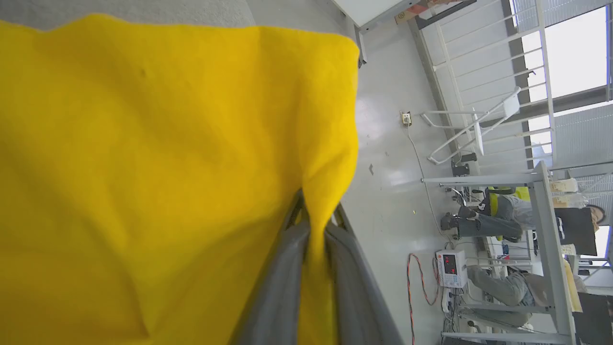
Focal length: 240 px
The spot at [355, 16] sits 1.09 m from the camera.
